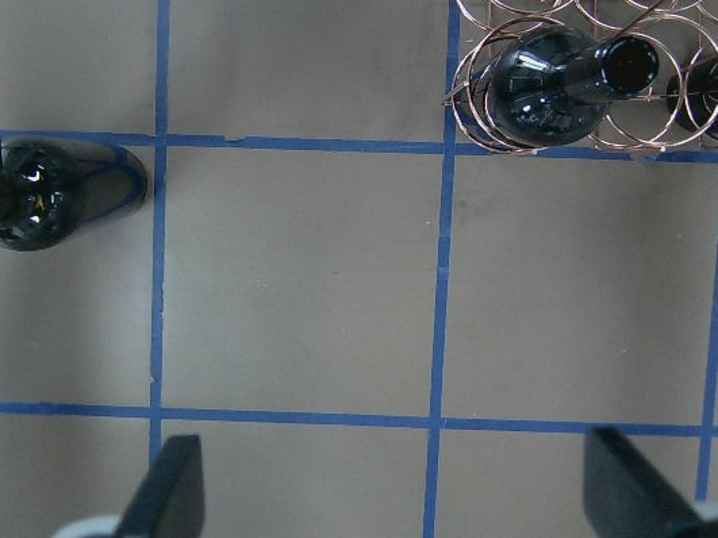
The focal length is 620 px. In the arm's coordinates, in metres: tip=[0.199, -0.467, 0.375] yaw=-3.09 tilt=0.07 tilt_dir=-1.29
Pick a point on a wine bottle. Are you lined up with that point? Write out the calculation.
Wine bottle: at (557, 79)
Where the gripper would land: (365, 271)
Gap right in the picture ≈ 0.103 m
Gap up in the picture ≈ 0.126 m
Picture right, in the arm's axes = (cos(yaw), sin(yaw)) = (cos(-3.09), sin(-3.09)) = (-0.999, -0.052)
Picture up, in the arm's axes = (-sin(yaw), cos(yaw)) = (0.052, -0.999)
Move = gap right * picture right + gap up * picture up = 0.103 * (-0.999, -0.052) + 0.126 * (0.052, -0.999) = (-0.096, -0.131) m
New position = tip + move = (0.199, -0.467) + (-0.096, -0.131) = (0.103, -0.598) m
Length of the move = sqrt((-0.096)^2 + (-0.131)^2) = 0.162 m
Lined up (within 0.02 m)? 0.162 >= 0.02, so no
